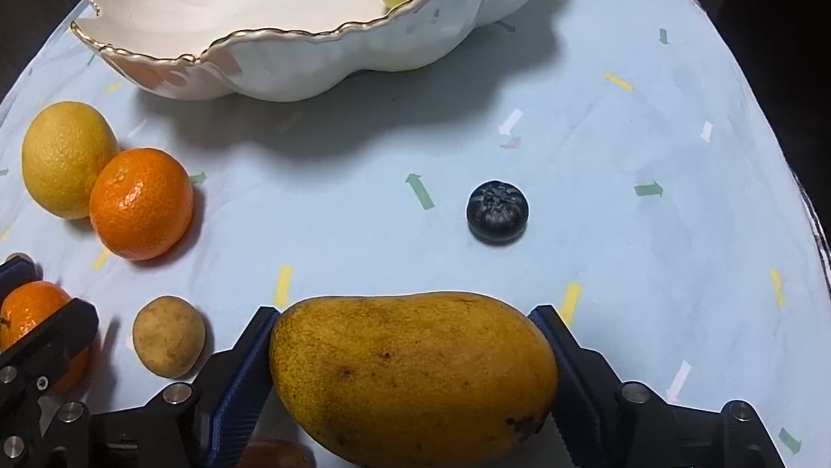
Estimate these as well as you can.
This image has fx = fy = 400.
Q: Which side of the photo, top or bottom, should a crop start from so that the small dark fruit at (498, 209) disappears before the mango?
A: Top
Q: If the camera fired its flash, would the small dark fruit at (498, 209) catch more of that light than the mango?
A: No
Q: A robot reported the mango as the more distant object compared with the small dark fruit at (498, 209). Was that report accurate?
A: No
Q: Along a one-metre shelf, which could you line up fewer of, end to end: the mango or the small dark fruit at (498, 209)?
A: The mango
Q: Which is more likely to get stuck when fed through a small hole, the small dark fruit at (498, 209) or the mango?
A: The mango
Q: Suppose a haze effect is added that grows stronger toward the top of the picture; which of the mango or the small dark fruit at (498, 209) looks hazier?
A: The small dark fruit
